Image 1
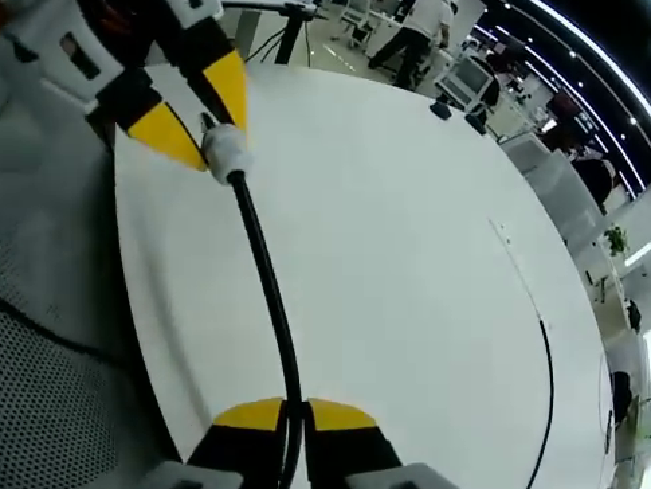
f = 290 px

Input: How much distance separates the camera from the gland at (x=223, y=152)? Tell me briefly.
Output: Around 0.117 m.
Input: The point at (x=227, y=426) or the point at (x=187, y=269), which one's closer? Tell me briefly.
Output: The point at (x=227, y=426), it seems.
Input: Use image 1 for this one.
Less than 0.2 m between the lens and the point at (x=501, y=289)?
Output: No
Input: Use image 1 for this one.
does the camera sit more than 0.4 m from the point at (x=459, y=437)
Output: No
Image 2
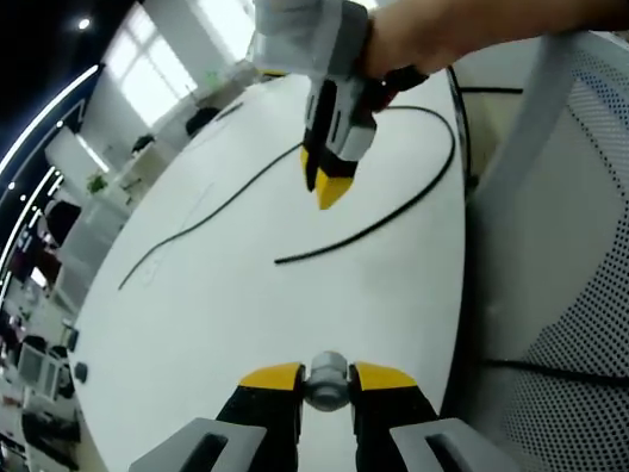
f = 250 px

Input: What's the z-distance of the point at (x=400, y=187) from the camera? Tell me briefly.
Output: Depth: 0.324 m.
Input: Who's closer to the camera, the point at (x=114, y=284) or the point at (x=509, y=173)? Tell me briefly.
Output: The point at (x=509, y=173).
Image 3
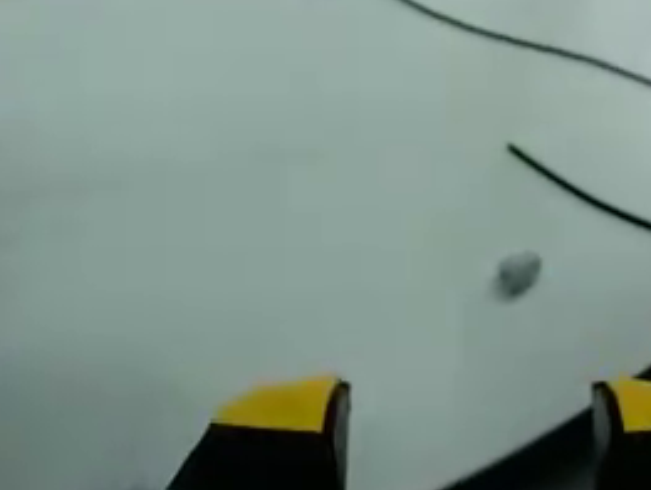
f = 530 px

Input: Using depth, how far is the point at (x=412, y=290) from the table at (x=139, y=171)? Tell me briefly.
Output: Around 0.220 m, point to point.
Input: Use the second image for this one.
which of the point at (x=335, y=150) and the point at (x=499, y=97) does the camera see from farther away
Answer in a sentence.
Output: The point at (x=499, y=97) is further away.
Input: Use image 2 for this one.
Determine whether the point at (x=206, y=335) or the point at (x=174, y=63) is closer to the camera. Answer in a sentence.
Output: The point at (x=206, y=335) is nearer the lens.
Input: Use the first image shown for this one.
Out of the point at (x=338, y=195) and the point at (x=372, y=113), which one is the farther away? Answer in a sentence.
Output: I think the point at (x=372, y=113).
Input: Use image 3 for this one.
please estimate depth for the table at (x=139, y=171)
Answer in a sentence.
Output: I'd estimate 0.384 m.
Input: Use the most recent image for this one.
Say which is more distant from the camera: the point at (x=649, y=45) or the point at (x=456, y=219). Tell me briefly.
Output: Looks like the point at (x=649, y=45).
